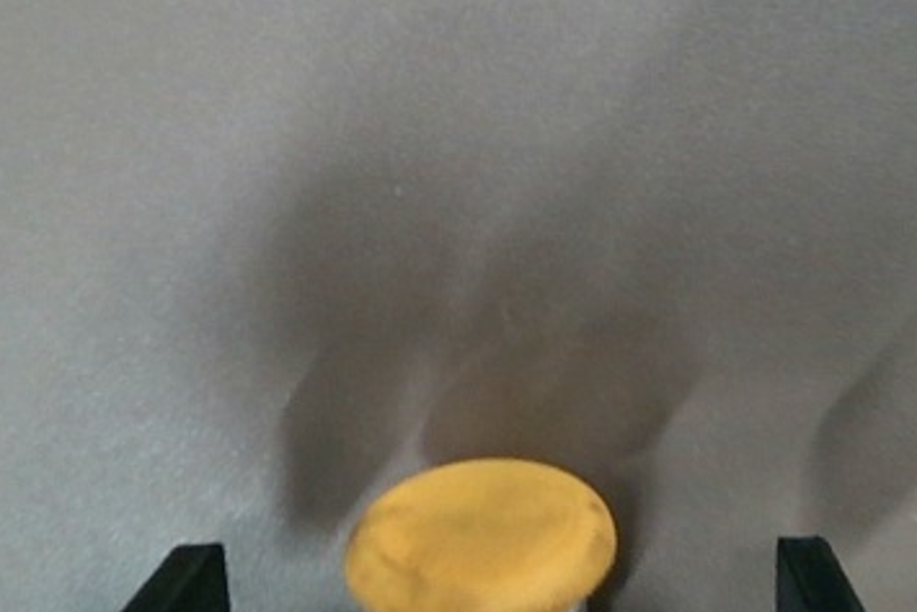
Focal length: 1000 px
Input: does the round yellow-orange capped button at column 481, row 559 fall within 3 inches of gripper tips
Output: Yes.
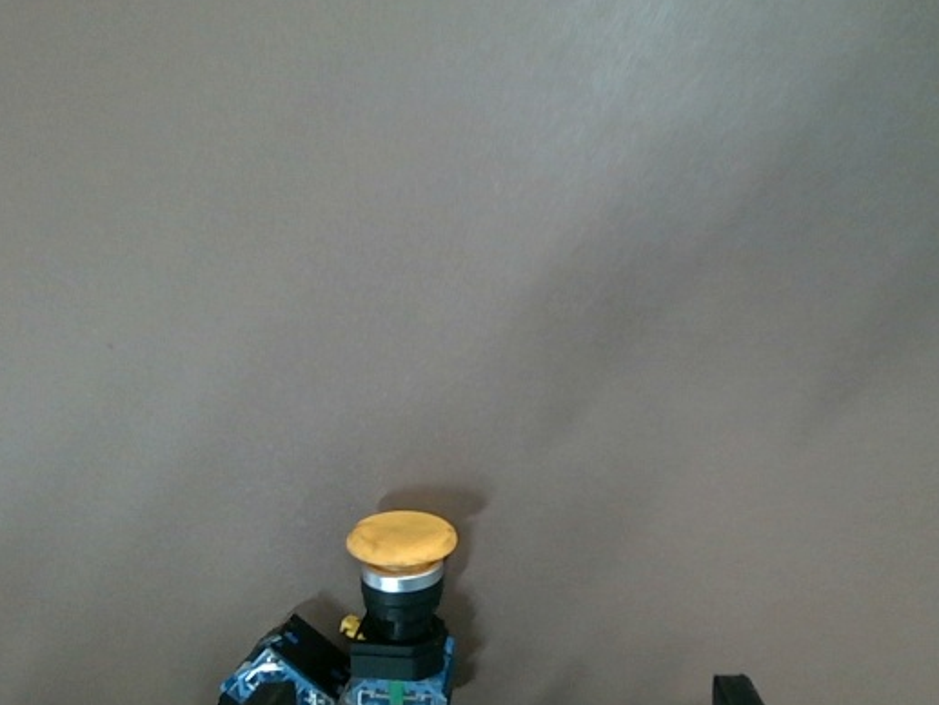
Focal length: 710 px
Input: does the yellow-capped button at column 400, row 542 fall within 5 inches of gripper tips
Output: Yes.
